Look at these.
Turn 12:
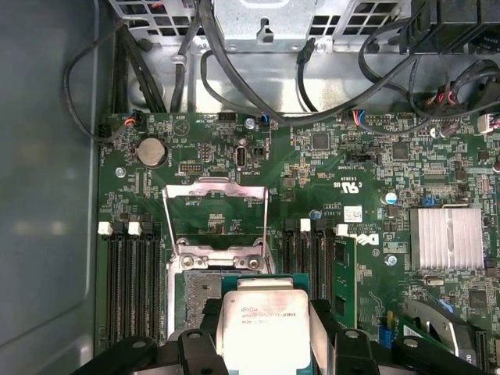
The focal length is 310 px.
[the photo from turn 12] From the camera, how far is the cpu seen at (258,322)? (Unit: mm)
148

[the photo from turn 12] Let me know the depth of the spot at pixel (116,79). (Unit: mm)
243

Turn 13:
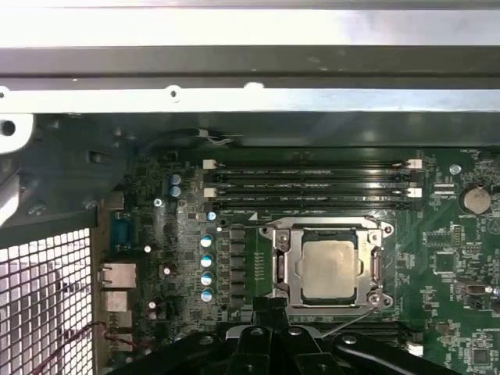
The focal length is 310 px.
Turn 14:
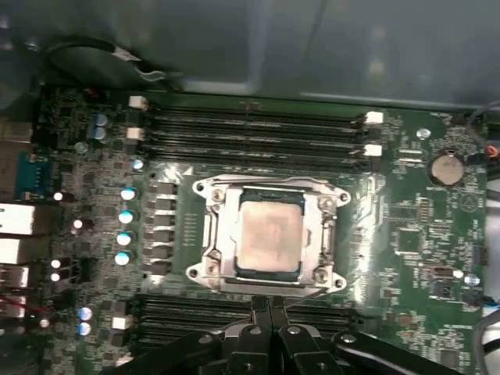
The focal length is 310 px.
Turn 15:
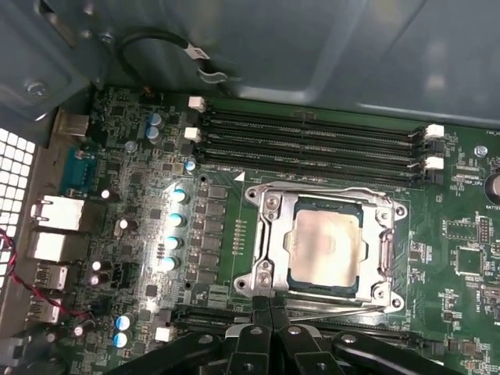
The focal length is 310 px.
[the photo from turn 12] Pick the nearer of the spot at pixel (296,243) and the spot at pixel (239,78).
spot at pixel (239,78)

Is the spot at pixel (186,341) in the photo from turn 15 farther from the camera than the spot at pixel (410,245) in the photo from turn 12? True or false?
false

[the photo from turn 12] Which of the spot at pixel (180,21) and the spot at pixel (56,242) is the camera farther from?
spot at pixel (180,21)

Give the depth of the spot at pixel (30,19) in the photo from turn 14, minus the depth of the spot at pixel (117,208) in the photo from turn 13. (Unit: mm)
-75

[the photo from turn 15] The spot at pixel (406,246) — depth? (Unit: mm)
192

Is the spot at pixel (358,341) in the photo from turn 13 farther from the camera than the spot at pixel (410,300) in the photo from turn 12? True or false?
false

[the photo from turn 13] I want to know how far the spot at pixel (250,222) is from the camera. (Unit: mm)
237

